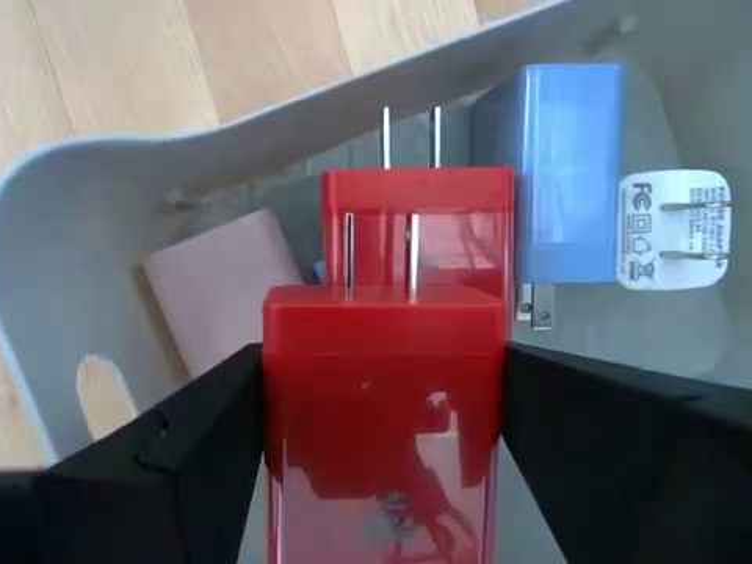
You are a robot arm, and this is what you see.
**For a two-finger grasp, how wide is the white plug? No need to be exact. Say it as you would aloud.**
Three centimetres.

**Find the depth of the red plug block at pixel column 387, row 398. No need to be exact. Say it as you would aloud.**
Nine centimetres.

